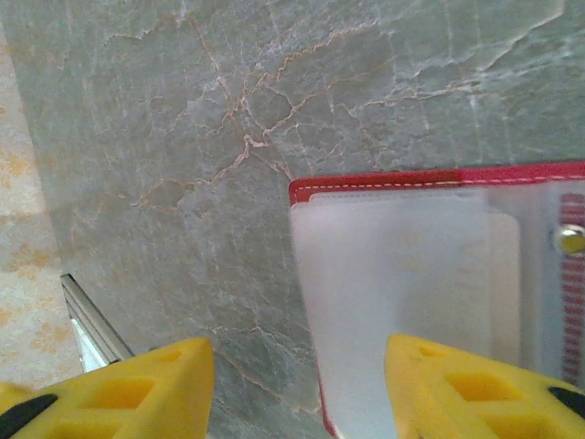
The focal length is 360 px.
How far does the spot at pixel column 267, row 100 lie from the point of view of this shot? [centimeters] 13.2
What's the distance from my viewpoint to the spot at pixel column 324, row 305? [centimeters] 13.3
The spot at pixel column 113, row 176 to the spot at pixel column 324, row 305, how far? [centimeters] 21.0
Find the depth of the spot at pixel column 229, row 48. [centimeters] 13.9
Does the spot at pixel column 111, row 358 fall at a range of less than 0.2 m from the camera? no
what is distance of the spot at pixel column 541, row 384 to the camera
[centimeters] 6.5
